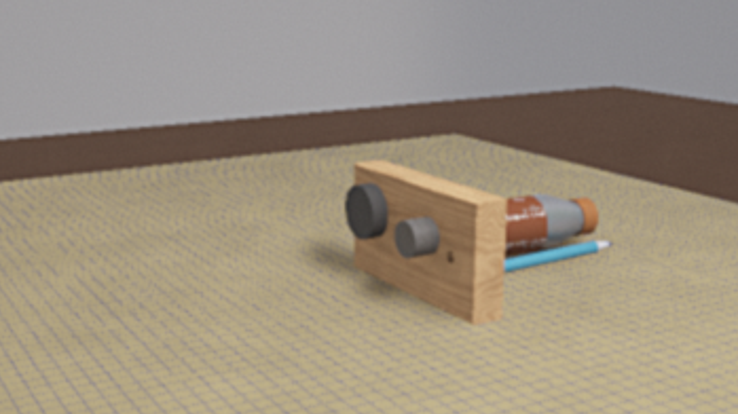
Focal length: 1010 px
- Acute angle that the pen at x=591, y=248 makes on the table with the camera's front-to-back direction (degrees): 55°
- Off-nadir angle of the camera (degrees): 76°
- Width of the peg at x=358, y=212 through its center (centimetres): 4 centimetres
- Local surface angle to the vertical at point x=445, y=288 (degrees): 0°
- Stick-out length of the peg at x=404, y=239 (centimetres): 2 centimetres
